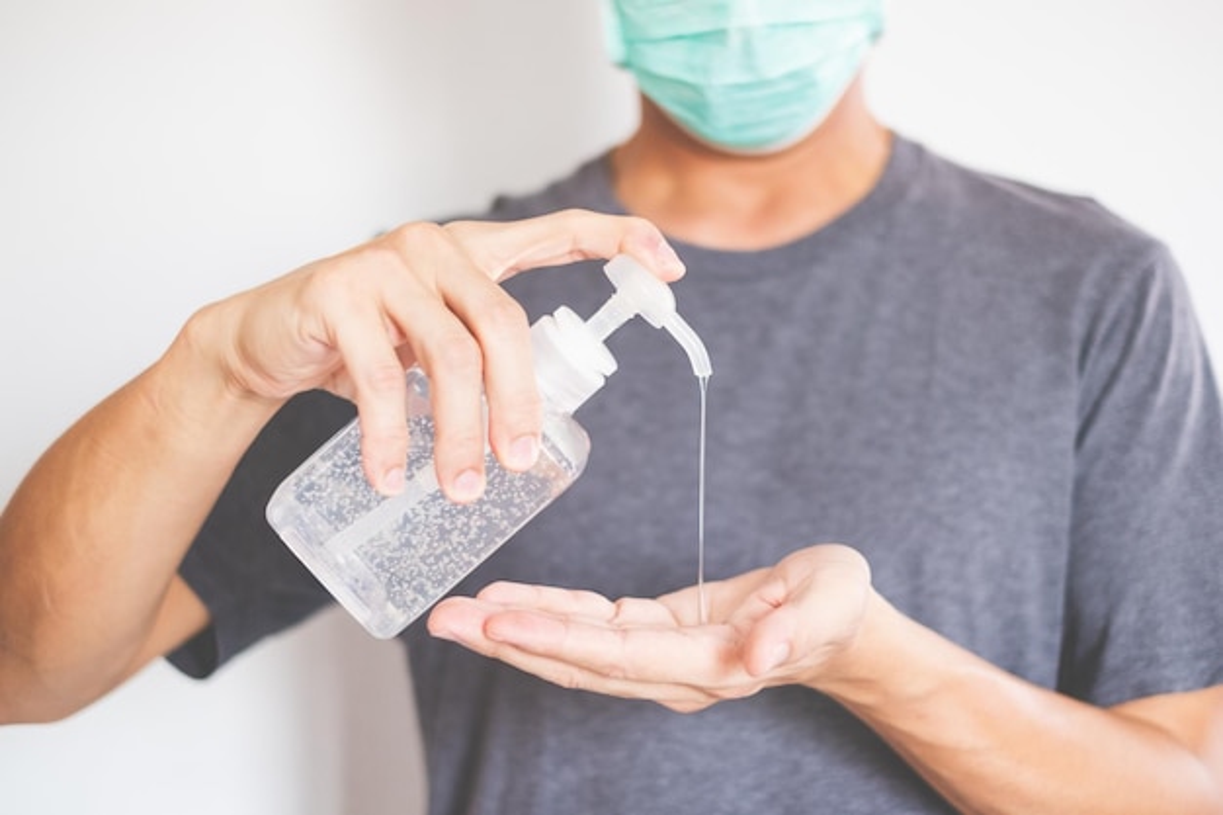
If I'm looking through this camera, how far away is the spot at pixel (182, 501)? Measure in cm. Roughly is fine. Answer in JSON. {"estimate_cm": 74}
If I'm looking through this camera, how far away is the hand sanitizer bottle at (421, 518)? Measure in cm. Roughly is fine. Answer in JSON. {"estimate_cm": 70}
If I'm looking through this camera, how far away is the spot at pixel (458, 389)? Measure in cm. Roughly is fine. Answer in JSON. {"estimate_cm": 64}
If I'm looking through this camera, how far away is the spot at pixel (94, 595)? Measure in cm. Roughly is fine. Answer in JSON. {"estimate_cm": 76}
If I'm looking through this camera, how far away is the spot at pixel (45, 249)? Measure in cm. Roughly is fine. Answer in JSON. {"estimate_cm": 94}
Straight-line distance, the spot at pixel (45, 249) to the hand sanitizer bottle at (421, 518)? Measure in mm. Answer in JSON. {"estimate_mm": 339}
